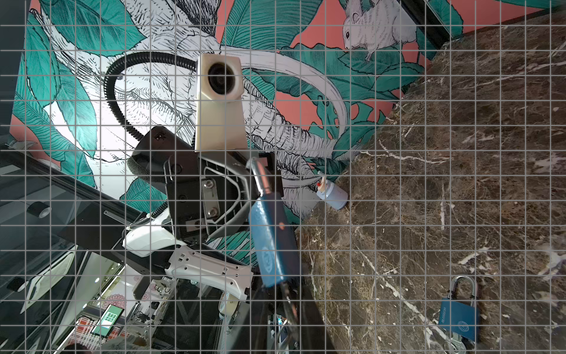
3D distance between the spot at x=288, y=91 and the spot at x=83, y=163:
70.9 cm
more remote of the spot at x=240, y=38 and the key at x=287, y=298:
the spot at x=240, y=38
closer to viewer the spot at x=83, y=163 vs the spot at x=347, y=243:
the spot at x=347, y=243
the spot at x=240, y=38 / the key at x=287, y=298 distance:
64.9 cm
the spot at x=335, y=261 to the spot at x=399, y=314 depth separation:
17.7 cm
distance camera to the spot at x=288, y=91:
62.2 cm
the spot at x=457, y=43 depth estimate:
51.1 cm
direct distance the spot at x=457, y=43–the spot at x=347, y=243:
55.8 cm
